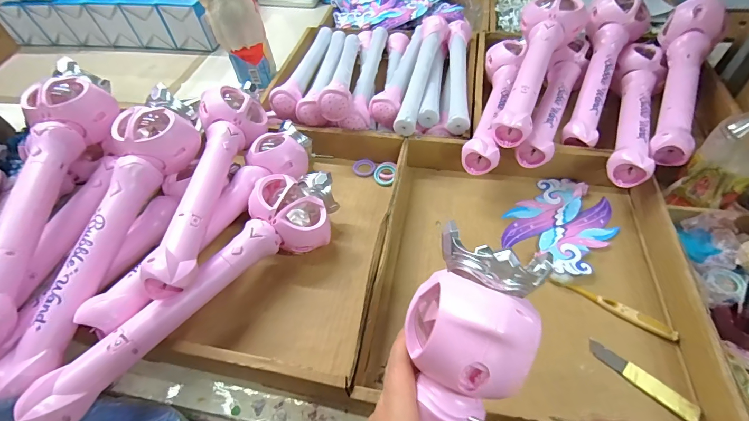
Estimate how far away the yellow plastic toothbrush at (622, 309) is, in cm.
40.5
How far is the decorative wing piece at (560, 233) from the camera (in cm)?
48.7
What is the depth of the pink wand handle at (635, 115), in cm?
52.6
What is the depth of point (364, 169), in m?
0.576
